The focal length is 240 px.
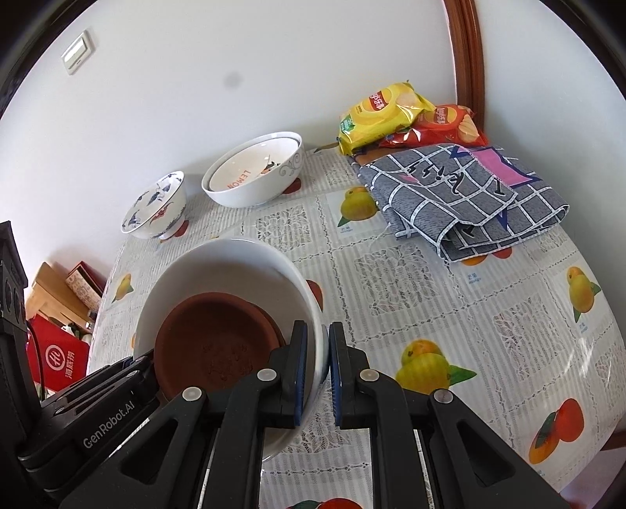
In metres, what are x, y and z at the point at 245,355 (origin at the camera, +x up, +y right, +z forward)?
(-0.048, -0.040, 0.121)

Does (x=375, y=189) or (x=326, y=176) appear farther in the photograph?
(x=326, y=176)

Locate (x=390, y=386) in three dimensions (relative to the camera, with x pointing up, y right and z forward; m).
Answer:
(-0.040, 0.024, 0.070)

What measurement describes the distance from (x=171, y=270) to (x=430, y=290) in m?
0.237

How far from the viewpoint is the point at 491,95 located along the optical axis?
34.2 cm

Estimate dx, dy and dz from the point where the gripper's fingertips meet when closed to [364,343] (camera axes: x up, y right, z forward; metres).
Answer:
(-0.038, 0.044, 0.095)

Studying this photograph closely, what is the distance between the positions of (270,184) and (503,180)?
348 millimetres

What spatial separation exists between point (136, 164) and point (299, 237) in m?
0.474

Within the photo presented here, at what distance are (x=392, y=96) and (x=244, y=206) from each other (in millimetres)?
319

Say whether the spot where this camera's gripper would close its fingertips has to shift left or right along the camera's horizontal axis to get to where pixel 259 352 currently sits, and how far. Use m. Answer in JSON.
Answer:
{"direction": "left", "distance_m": 0.032}

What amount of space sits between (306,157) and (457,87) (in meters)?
0.437

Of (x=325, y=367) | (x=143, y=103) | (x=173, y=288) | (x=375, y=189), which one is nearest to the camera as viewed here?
(x=325, y=367)

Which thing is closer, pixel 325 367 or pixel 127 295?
pixel 325 367

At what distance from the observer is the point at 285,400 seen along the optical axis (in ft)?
0.226

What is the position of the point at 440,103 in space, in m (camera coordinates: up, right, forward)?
(0.409, 0.306, 0.442)

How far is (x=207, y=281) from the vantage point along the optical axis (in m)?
0.140

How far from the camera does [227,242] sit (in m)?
0.128

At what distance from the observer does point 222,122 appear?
0.418m

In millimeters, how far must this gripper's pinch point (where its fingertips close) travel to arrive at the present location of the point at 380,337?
116

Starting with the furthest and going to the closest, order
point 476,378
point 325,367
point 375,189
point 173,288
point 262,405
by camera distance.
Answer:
point 375,189, point 476,378, point 173,288, point 325,367, point 262,405

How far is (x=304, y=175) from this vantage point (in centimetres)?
42.6

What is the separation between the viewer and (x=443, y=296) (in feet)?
0.748

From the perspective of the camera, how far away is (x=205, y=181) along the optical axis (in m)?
0.395

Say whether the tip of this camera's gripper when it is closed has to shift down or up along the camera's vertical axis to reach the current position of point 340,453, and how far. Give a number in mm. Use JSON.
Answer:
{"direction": "down", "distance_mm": 127}

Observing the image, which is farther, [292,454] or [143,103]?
[143,103]

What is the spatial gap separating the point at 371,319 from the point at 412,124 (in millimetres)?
349

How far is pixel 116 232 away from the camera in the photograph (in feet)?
1.761
